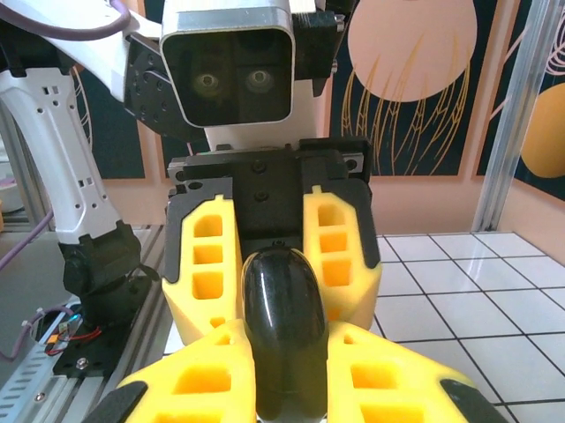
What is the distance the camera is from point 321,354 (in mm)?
76

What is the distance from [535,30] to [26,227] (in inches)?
44.80

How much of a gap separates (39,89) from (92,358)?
0.317m

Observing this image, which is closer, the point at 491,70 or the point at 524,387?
the point at 524,387

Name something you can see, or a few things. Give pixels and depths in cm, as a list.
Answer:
- case [284,335]: 7.6 cm

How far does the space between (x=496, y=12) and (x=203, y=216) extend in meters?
0.795

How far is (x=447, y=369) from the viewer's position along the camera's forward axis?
2.54 inches

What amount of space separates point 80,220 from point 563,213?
0.800m

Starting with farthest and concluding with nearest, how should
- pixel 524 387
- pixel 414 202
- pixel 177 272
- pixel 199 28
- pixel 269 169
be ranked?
1. pixel 414 202
2. pixel 524 387
3. pixel 269 169
4. pixel 177 272
5. pixel 199 28

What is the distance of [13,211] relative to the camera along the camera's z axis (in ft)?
2.677

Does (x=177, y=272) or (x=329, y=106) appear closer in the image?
(x=177, y=272)

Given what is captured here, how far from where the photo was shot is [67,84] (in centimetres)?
37.6

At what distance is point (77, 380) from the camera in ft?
1.354

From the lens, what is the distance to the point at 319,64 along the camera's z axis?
5.09 inches

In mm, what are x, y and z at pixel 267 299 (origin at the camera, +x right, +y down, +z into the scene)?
(-3, 19, 81)

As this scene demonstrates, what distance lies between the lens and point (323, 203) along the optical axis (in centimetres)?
13.6

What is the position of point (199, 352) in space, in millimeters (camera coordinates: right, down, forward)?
(-17, 29, 74)

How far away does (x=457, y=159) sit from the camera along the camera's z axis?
2.570 feet
